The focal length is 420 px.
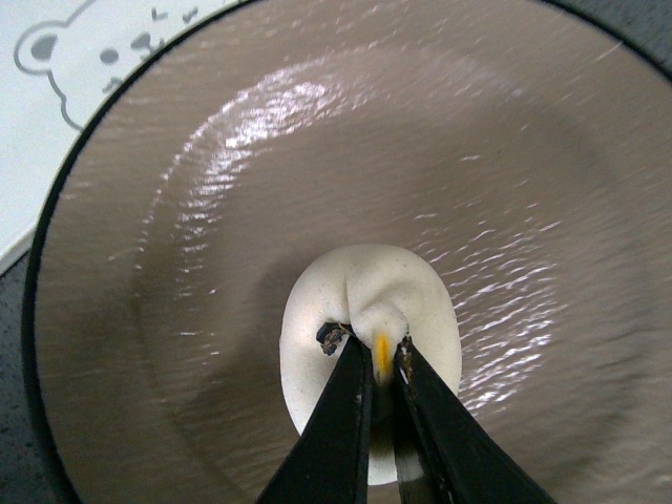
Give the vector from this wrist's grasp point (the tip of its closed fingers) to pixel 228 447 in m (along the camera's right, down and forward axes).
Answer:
(-0.039, 0.032, 0.015)

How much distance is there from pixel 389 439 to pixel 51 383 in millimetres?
88

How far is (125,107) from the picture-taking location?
0.450ft

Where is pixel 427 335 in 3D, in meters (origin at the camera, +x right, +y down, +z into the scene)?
(0.021, 0.018, 0.096)

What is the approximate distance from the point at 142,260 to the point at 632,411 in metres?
0.148

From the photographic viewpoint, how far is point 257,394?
0.125 m

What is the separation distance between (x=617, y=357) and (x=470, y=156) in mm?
81

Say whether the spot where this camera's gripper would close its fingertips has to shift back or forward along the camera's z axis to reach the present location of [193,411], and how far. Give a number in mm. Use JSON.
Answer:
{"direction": "forward", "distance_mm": 19}

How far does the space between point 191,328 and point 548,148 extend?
5.37 inches

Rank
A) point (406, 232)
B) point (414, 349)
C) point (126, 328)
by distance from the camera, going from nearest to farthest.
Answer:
point (414, 349), point (126, 328), point (406, 232)

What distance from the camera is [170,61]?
142mm

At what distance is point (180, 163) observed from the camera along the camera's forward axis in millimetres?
144

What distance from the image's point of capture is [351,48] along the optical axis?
0.510 ft

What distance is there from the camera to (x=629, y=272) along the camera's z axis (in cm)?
12.8

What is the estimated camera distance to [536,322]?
0.131 meters

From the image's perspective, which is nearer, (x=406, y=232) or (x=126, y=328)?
(x=126, y=328)

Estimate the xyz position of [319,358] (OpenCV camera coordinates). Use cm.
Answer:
(-0.4, 2.3, 9.5)

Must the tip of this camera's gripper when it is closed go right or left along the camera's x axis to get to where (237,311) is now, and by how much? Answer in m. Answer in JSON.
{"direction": "left", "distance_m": 0.041}

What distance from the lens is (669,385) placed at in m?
0.110

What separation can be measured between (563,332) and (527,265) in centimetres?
2.4

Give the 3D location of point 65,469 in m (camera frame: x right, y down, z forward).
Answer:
(-0.065, 0.051, 0.101)

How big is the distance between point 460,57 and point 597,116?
0.171ft

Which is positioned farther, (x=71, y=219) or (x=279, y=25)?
(x=279, y=25)

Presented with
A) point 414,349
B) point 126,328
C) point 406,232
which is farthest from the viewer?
point 406,232

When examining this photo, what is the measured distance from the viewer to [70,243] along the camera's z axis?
0.403 feet

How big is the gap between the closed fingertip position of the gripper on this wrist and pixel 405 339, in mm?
15

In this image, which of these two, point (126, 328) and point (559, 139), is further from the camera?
point (559, 139)
